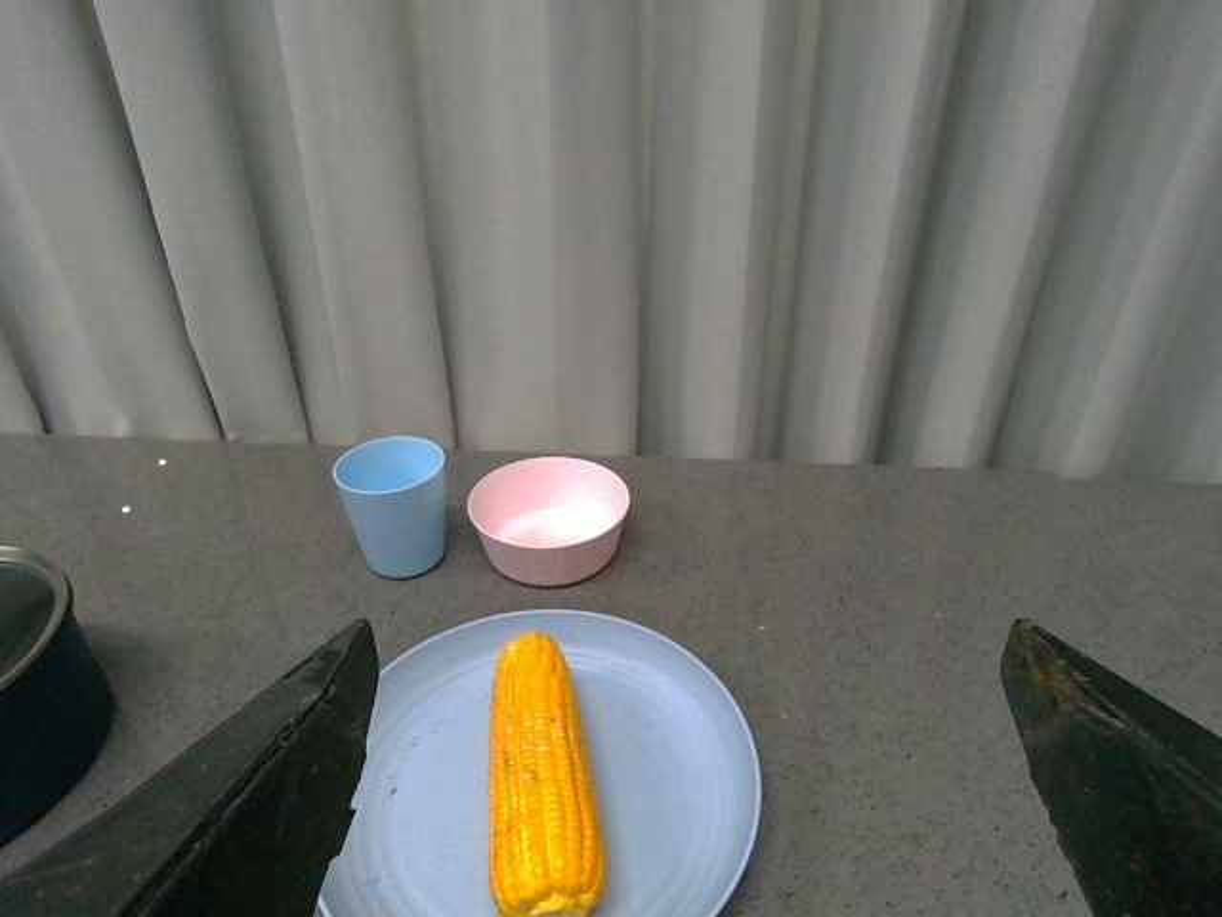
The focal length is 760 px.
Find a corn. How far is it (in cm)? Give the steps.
Location: (541, 770)
Edges: (489, 774), (592, 774)
Apparent size = 592 - 489 = 103 px
Actual size ~ 4.9 cm
Depth = focal length * actual size / apparent size = 760 * 4.9 / 103 = 36.2 cm
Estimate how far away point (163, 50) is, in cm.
53.0
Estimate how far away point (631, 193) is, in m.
0.605
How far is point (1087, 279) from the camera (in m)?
0.633
